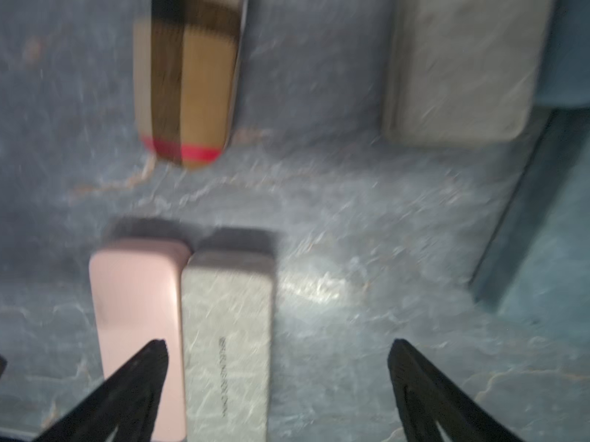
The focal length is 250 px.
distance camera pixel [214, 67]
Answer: Looking through the camera, pixel [214, 67] is about 0.142m away.
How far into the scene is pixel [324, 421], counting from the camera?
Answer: The distance between the lens and pixel [324, 421] is 0.238m.
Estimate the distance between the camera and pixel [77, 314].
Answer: From the look of it, pixel [77, 314] is 0.214m from the camera.
